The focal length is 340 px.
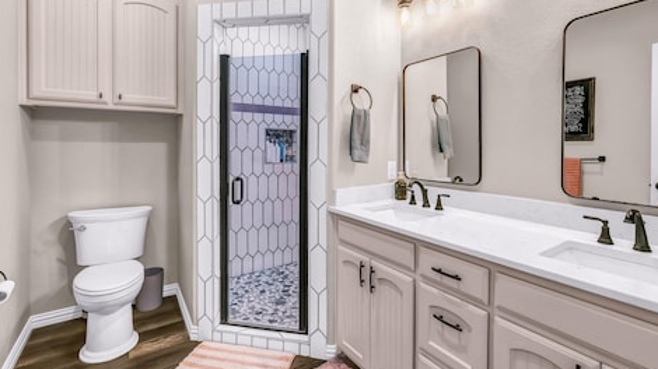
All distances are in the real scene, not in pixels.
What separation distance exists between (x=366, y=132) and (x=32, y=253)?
95.4 inches

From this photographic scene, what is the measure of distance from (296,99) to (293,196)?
0.86 metres

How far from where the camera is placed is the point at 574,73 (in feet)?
4.66

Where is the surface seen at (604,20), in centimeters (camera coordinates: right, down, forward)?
(112, -67, 131)

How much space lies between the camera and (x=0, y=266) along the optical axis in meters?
1.92

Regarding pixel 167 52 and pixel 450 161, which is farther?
pixel 167 52

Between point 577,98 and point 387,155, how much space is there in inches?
43.3

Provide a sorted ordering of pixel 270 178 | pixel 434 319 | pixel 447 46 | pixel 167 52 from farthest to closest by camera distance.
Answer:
pixel 270 178 → pixel 167 52 → pixel 447 46 → pixel 434 319

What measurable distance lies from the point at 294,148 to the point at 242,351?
5.11ft

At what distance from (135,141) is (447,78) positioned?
7.66 feet

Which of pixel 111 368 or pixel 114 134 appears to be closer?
pixel 111 368

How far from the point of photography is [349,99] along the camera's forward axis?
6.76 feet

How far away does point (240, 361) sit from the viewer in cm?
212

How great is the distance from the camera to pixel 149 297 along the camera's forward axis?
8.96 feet

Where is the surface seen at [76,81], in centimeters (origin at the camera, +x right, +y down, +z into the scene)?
(-161, -67, 223)

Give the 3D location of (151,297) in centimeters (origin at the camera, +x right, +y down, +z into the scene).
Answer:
(-133, 84, 274)

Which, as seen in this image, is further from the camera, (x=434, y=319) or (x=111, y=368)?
(x=111, y=368)

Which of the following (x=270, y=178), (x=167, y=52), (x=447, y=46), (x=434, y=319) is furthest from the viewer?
(x=270, y=178)

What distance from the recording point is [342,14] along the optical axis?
6.47 ft

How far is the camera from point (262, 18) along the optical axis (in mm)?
2081

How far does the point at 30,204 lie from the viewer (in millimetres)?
2424

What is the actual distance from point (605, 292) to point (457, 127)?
1219 mm

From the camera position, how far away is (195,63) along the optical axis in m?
2.20
